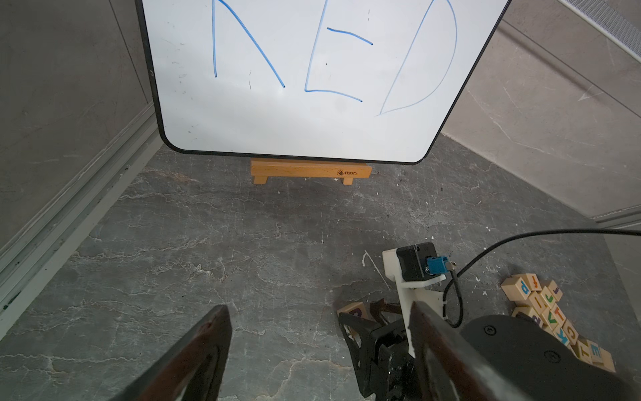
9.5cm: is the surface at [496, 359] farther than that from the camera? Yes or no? Yes.
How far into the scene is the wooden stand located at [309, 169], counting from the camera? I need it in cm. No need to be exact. The wooden stand located at [309, 169] sits about 33cm away.
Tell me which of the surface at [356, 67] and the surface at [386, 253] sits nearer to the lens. The surface at [386, 253] is closest.
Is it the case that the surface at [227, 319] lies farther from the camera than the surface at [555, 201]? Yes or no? No.
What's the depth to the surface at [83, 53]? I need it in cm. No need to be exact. It's 26cm away.
